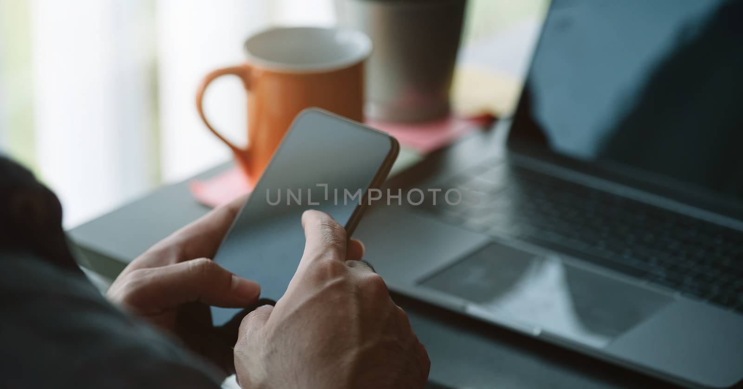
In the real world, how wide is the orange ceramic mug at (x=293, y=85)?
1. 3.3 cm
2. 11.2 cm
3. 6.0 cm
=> 2. 11.2 cm
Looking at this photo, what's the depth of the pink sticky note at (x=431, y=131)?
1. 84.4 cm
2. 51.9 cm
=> 1. 84.4 cm
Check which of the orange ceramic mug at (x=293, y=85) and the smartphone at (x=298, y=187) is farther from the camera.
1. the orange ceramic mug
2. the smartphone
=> 1. the orange ceramic mug
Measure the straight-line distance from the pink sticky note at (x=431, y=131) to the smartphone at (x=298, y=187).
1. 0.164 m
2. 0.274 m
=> 2. 0.274 m
